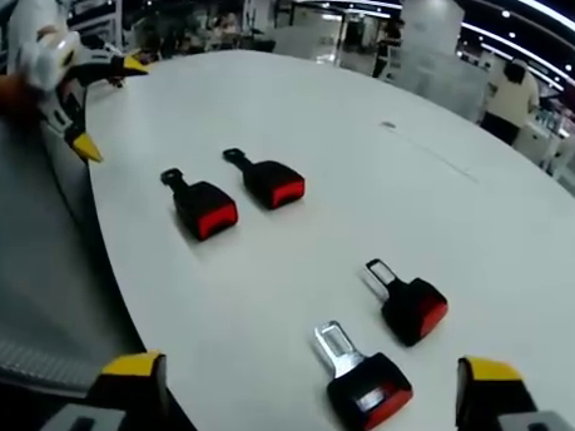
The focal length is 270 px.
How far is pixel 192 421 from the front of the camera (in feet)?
0.434

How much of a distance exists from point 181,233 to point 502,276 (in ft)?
1.295

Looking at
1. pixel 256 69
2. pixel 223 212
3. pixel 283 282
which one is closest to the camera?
pixel 283 282

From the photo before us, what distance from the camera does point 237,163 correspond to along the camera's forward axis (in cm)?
36.8

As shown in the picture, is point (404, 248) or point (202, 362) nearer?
point (202, 362)

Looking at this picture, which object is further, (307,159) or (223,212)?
(307,159)

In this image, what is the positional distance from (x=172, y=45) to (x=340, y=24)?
114.09 inches

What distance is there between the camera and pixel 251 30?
3924 millimetres

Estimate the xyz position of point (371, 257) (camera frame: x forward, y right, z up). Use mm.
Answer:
(260, 86, -42)

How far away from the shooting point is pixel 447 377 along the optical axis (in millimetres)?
162

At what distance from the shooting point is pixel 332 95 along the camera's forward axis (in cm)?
72.7

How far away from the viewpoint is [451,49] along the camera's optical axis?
110.55 inches

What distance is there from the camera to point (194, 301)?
0.208m

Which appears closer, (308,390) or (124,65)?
(308,390)

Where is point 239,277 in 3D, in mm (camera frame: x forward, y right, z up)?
(231, -43, -55)

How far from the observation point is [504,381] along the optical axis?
5.7 centimetres

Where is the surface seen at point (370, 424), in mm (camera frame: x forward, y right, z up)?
(125, 52, -132)

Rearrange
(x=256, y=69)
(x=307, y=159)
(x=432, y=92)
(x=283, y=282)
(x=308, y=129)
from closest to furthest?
1. (x=283, y=282)
2. (x=307, y=159)
3. (x=308, y=129)
4. (x=256, y=69)
5. (x=432, y=92)

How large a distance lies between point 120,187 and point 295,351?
31.8 centimetres

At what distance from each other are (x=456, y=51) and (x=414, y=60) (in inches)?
104.39

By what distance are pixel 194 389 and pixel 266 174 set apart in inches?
9.28

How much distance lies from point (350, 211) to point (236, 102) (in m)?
0.456

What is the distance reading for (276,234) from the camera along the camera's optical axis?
0.275 meters
